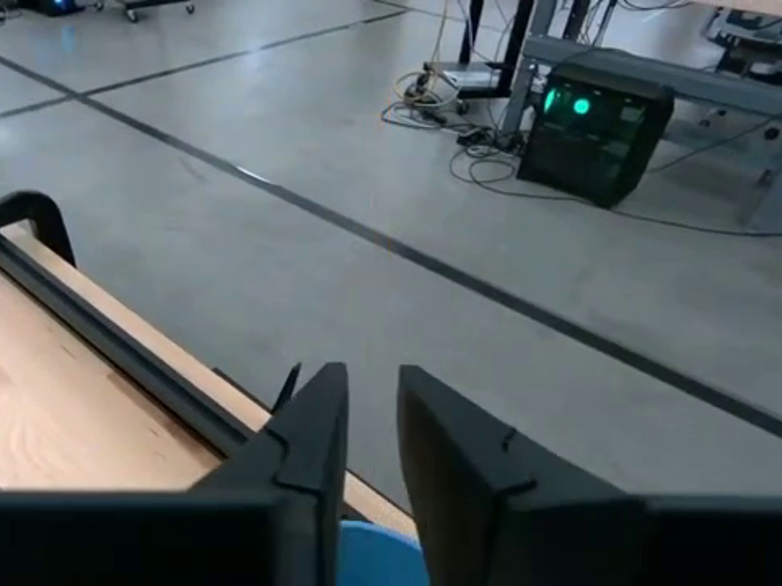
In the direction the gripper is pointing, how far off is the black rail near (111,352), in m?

about 0.235 meters

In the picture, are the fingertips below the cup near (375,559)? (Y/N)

N

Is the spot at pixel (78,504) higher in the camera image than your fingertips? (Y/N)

N

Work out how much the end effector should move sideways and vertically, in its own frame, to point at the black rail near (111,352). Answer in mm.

left: 159 millimeters, down: 112 millimeters

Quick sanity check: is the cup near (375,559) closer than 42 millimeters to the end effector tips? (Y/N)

N

